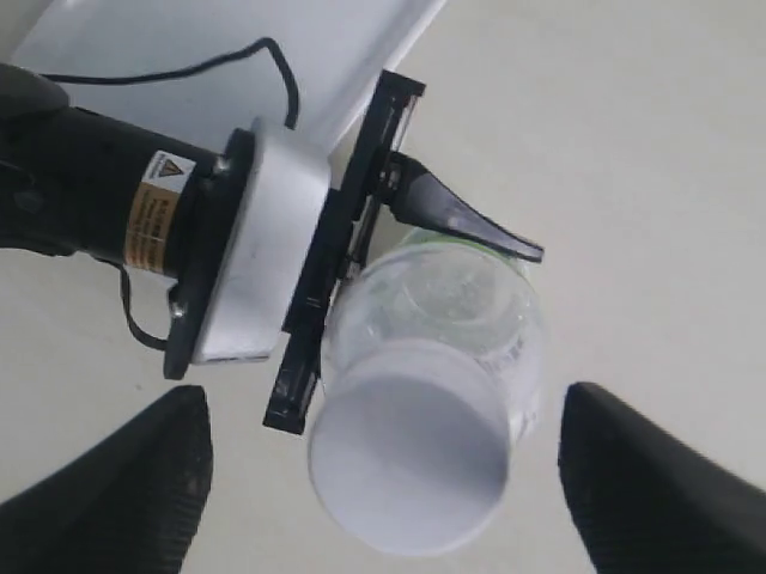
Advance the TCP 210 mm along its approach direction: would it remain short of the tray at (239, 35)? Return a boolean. True
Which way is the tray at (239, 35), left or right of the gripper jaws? Left
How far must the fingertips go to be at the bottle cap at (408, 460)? About 0.4 in
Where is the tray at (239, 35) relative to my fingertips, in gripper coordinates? Left: 3.3 in; up: 3.1 in; forward: 11.4 in
